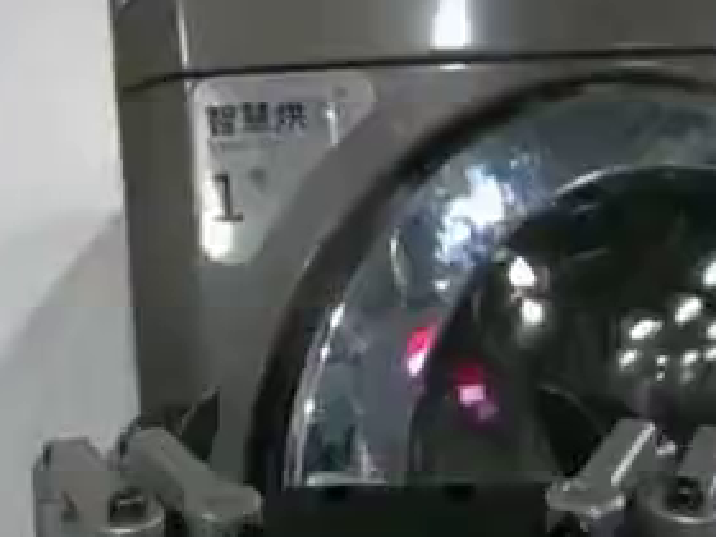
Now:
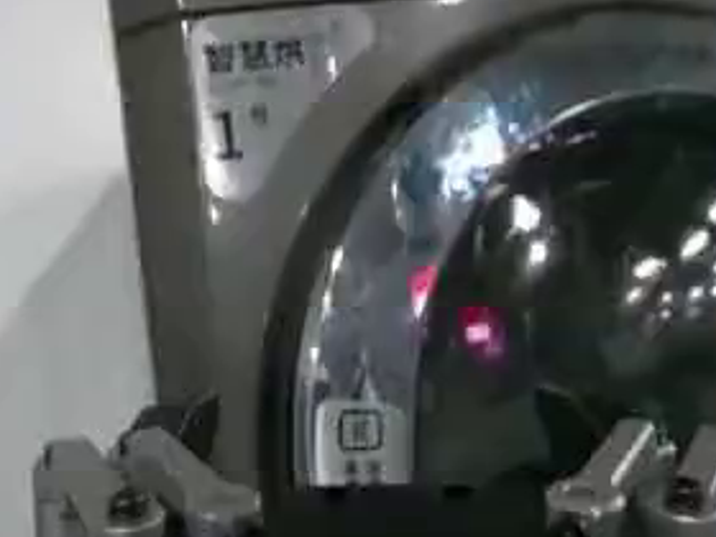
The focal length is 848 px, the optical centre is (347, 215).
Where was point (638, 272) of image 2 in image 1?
[633, 334]
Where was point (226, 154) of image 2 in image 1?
[224, 217]
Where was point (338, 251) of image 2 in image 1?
[338, 309]
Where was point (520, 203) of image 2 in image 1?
[519, 266]
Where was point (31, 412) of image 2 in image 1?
[17, 451]
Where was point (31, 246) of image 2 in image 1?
[25, 282]
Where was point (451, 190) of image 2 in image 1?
[450, 253]
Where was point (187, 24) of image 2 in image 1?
[190, 84]
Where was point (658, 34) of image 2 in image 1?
[659, 108]
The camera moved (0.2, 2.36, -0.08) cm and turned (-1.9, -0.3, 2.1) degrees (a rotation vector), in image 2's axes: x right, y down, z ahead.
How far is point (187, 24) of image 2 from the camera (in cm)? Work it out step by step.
Match in image 1: (190, 84)
Lens distortion: small
With the camera's turn undone = (190, 84) rotated by (1.9, 0.3, -2.1) degrees = (188, 61)
Disparity in y = 61 − 24 = 37 px
Pixels from centre = 61 − 215 = -154 px
Depth = (focal length × move down − pixels from centre × move ahead) / disparity = (848 × 2.36 − (-154) × (-0.08)) / 37 = (2001.28 − 12.32) / 37 = 1988.96 / 37 = 53.8 cm
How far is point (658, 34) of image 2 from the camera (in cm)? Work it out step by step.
Match in image 1: (659, 108)
Lens distortion: small
With the camera's turn undone = (659, 108) rotated by (1.9, 0.3, -2.1) degrees = (661, 68)
Disparity in y = 68 − 34 = 34 px
Pixels from centre = 68 − 215 = -147 px
Depth = (focal length × move down − pixels from centre × move ahead) / disparity = (848 × 2.36 − (-147) × (-0.08)) / 34 = (2001.28 − 11.76) / 34 = 1989.52 / 34 = 58.5 cm
